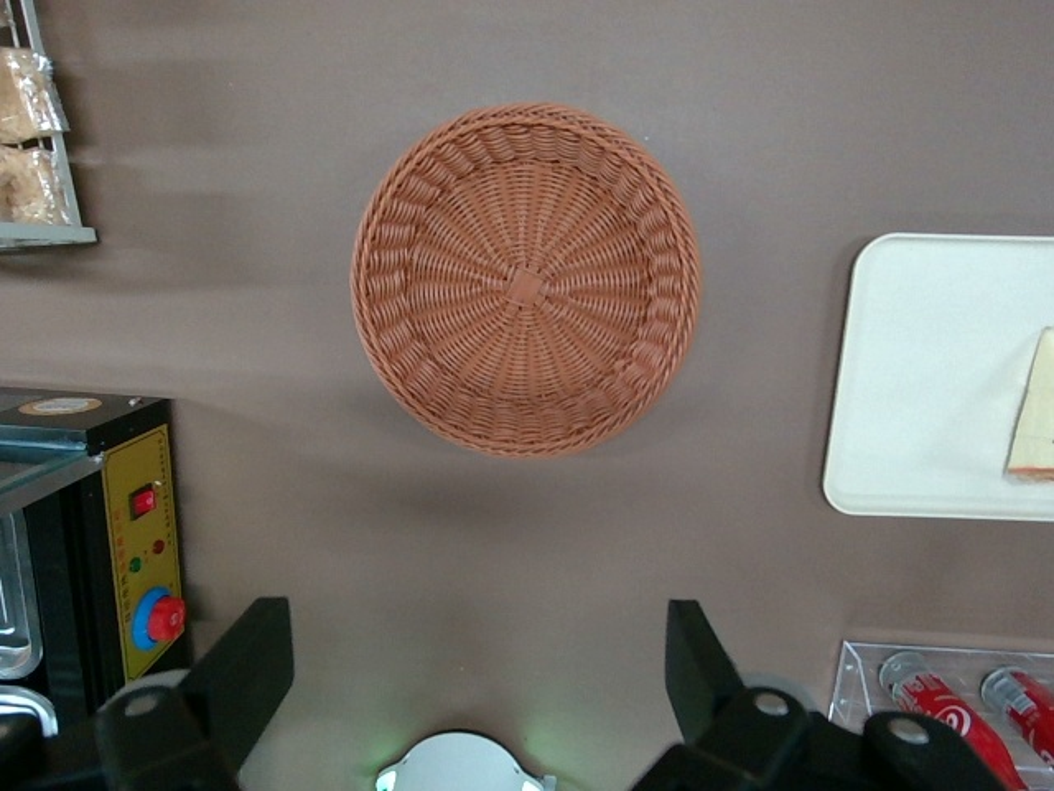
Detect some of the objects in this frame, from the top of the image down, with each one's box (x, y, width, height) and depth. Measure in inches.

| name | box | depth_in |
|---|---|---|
| brown wicker basket | [351, 104, 351, 352] | 22.6 |
| white rectangular tray | [823, 234, 231, 287] | 23.0 |
| black toaster oven | [0, 387, 191, 346] | 21.1 |
| clear plastic bin | [828, 641, 226, 150] | 26.6 |
| red soda can | [879, 651, 149, 140] | 25.6 |

